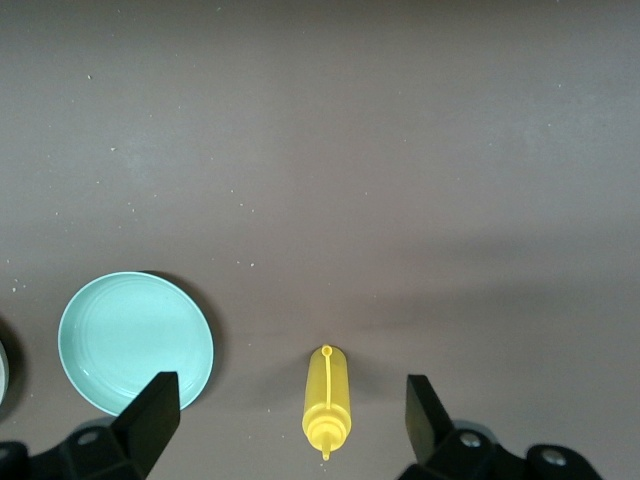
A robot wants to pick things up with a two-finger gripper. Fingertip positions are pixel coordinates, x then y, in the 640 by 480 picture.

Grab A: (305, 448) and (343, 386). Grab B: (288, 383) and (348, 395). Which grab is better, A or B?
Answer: A

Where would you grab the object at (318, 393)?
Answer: [[299, 410], [359, 423]]

